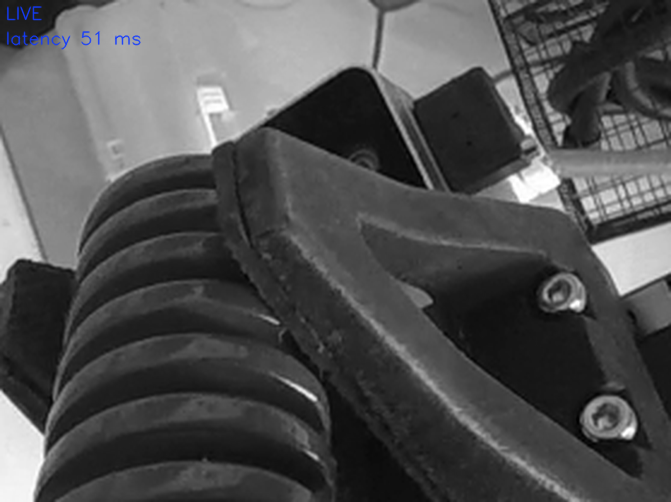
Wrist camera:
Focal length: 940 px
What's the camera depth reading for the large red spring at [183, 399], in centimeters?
8.9
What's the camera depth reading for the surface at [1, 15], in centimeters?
57.9
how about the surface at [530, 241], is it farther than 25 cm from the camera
Nope.
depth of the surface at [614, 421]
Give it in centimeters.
13.0
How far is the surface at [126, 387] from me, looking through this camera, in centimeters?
9.2
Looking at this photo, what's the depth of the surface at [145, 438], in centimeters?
8.7
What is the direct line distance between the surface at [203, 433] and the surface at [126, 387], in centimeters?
1.0
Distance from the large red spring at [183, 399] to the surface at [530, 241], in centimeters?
7.1
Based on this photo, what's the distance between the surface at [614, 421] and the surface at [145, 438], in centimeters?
7.0
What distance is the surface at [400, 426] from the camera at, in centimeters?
10.3
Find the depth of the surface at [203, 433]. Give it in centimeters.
8.8
